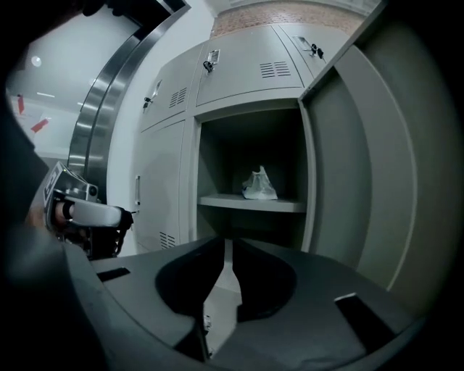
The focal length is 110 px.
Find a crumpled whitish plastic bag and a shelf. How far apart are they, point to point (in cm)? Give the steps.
Crumpled whitish plastic bag: pixel (259, 185), depth: about 28.3 cm
Shelf: pixel (250, 205), depth: about 24.6 cm
Difference across the image: about 5.4 cm
Depth difference = 28.3 - 24.6 = 3.7 cm
Total distance = sqrt(difference across the image^2 + depth difference^2) = sqrt(5.4^2 + 3.7^2) = 6.5 cm
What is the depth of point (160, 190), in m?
0.281
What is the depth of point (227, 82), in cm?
21.8
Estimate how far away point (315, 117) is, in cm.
14.6
